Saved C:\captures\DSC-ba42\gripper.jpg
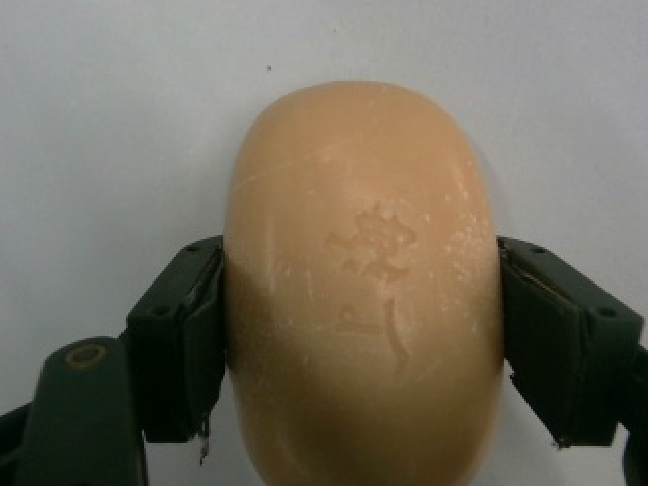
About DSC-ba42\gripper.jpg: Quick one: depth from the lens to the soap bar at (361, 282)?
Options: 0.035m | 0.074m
0.074m
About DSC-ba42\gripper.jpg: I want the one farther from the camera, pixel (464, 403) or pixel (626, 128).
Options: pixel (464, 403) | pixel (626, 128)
pixel (626, 128)
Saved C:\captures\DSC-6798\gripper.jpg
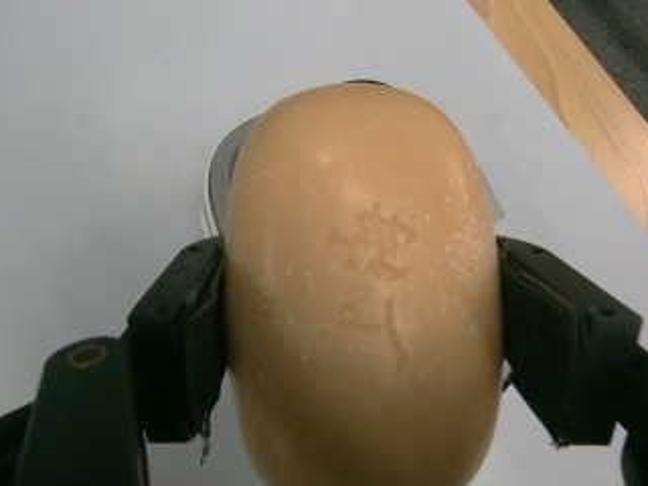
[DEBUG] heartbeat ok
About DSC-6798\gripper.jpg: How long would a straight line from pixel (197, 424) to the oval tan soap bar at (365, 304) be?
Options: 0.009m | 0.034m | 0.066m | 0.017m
0.034m
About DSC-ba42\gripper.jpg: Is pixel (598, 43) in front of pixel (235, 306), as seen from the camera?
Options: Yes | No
No
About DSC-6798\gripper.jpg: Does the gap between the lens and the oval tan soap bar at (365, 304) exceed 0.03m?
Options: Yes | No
Yes
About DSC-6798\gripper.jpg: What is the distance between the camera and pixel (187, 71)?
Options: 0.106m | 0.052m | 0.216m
0.216m
